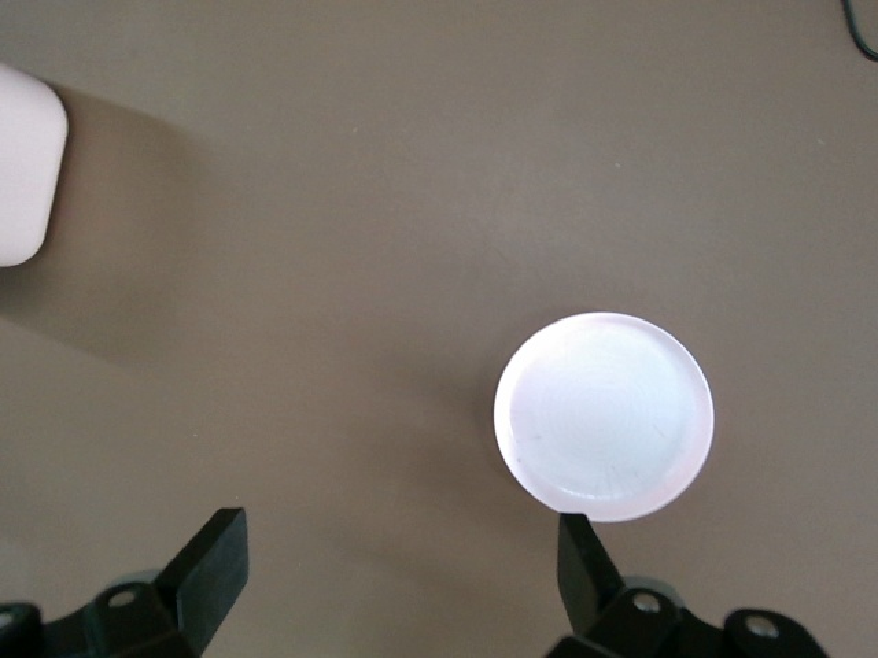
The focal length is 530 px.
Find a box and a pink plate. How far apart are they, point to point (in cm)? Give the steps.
Box: at (28, 165), depth ≈ 49.6 cm
Pink plate: at (602, 416), depth ≈ 47.4 cm
Gap across the image ≈ 58.3 cm
Depth gap = 49.6 - 47.4 = 2.2 cm
Distance = sqrt(gap across the image^2 + depth gap^2) = sqrt(58.3^2 + 2.2^2) = 58.3 cm
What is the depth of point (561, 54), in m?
0.46
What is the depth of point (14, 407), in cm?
58.7
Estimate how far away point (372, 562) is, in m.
0.53
